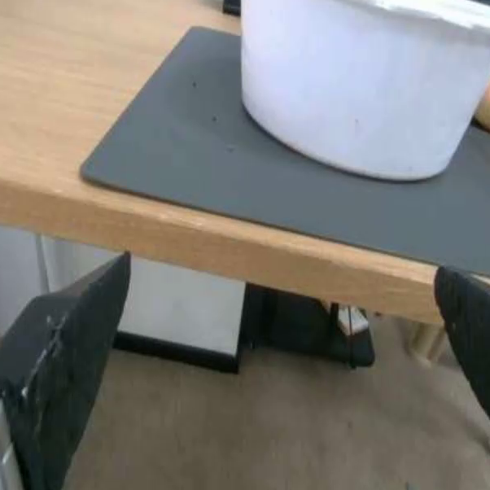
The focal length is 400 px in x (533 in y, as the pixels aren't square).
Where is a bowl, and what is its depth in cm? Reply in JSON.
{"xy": [365, 89], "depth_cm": 27.2}
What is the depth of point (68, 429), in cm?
9.1
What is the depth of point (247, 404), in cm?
114.7
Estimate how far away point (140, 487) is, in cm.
95.3
